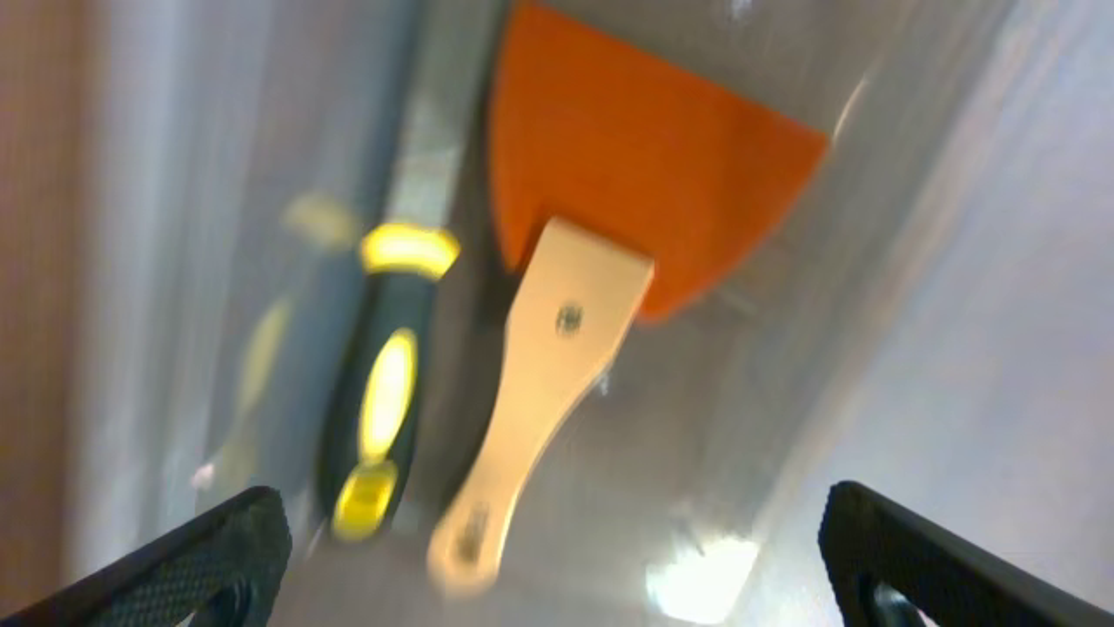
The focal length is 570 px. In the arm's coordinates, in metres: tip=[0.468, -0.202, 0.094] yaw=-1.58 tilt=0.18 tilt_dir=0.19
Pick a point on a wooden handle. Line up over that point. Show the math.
Wooden handle: pixel (585, 281)
Where the gripper would land: (567, 358)
Error right in the picture ≈ 0.005 m
Error up in the picture ≈ 0.023 m
Picture right, in the arm's axes = (cos(yaw), sin(yaw)) = (cos(-1.58), sin(-1.58)) = (-0.009, -1.000)
Picture up, in the arm's axes = (-sin(yaw), cos(yaw)) = (1.000, -0.009)
Move = error right × picture right + error up × picture up = 0.005 × (-0.009, -1.000) + 0.023 × (1.000, -0.009) = (0.023, -0.005) m
New position = tip + move = (0.468, -0.202) + (0.023, -0.005) = (0.491, -0.207) m
Distance to move = √(0.023² + (-0.005)²) = 0.024 m
Lined up to begin with (within 0.02 m)? 0.024 ≥ 0.02, so no
